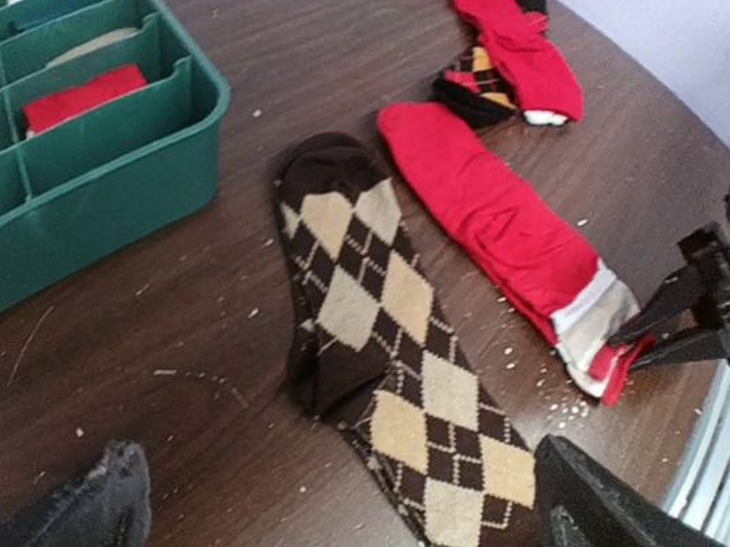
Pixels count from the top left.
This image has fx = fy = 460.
Prompt: How much left-right adjustment before the fingers are lined up with the green divided tray near 6,232? No need to be exact.
Response: left by 16 cm

Prompt: Which lies nearer to the arm's fingertips, the red sock near 530,62 or the argyle sock near 378,367?
Response: the argyle sock

Prompt: In the approach direction, what's the distance between the fingertips and the green divided tray near 6,232? No need to be exact.
Response: ~10 cm

